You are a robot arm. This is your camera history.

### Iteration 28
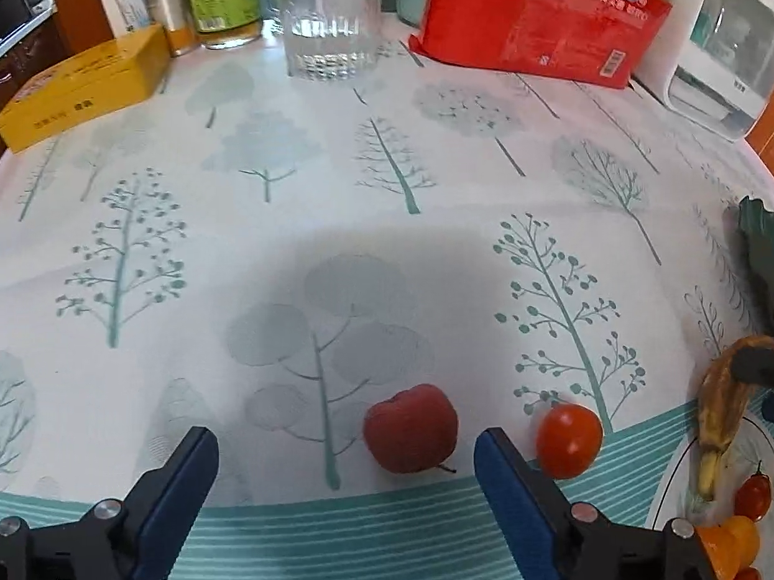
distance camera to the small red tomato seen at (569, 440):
0.122 m

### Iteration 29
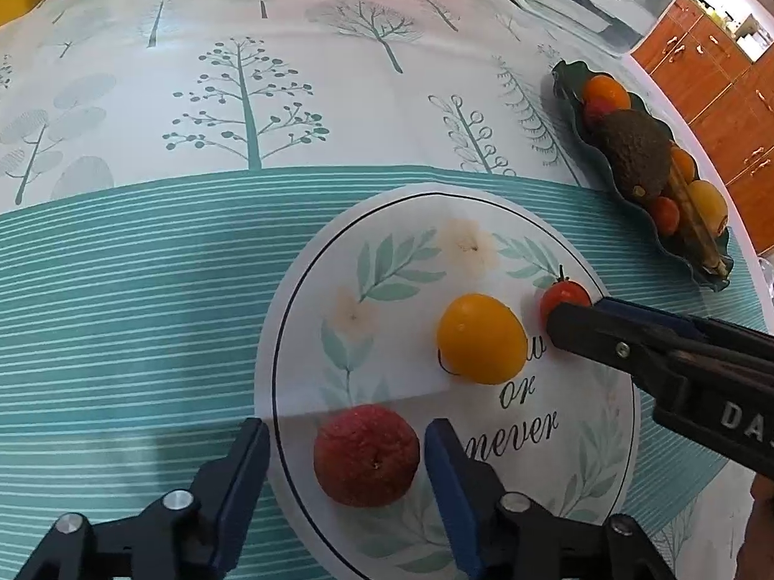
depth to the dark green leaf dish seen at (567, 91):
0.215 m
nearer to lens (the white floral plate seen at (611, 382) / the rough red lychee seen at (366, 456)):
The rough red lychee
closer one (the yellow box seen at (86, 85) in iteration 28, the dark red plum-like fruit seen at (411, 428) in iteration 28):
The dark red plum-like fruit
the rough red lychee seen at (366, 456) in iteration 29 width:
0.033 m
